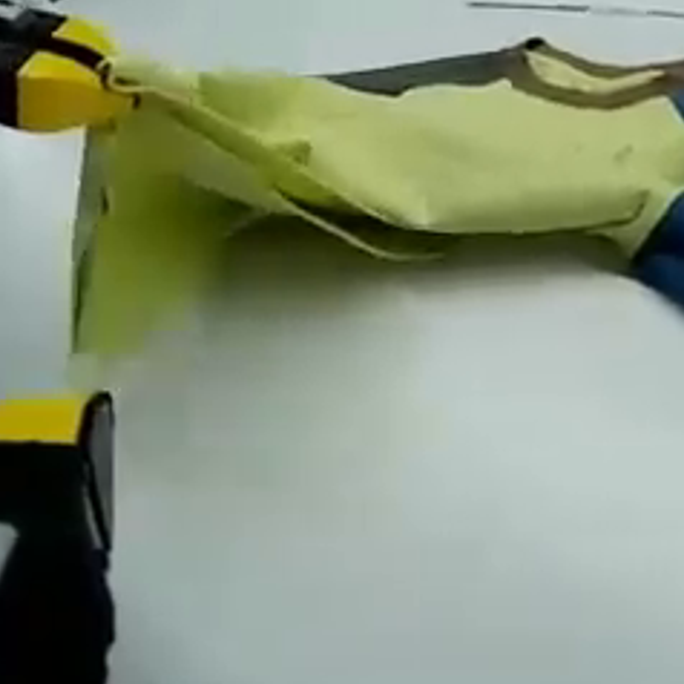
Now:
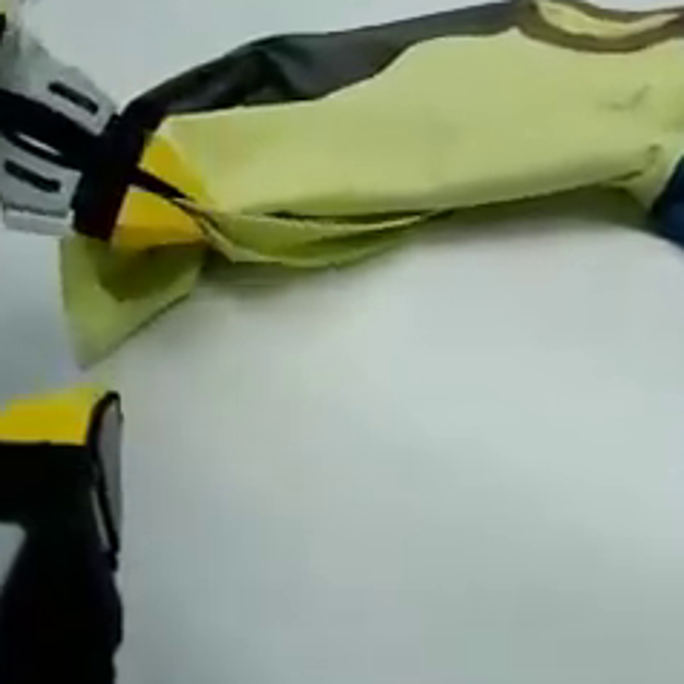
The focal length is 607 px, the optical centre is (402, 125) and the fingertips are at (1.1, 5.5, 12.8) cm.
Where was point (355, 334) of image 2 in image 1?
[347, 370]
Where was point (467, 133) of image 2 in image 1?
[459, 176]
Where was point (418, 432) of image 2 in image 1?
[406, 464]
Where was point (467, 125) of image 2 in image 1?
[459, 168]
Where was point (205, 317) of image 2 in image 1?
[199, 346]
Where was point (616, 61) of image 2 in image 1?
[602, 117]
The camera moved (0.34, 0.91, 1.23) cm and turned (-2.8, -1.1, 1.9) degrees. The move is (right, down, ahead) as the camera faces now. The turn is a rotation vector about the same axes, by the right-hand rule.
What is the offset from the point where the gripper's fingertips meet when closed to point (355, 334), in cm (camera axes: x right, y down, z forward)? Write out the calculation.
Same point in image 1: (347, 370)
Lens distortion: too large to triangulate
Depth by eye ≈ 23.4 cm
Right of the camera ≈ -1.9 cm
Down from the camera ≈ 8.4 cm
From the fingertips = (right, down, depth) - fingertips = (-1.9, 8.4, 23.4) - (1.1, 5.5, 12.8) = (-3.0, 2.9, 10.6) cm
Between the fingers? no
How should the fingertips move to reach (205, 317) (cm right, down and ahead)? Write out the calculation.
Same point in image 1: (199, 346)
Lens distortion: too large to triangulate
Depth by eye ≈ 26.5 cm
Right of the camera ≈ -9.3 cm
Down from the camera ≈ 9.1 cm
From the fingertips = (right, down, depth) - fingertips = (-9.3, 9.1, 26.5) - (1.1, 5.5, 12.8) = (-10.4, 3.6, 13.7) cm
Between the fingers? no
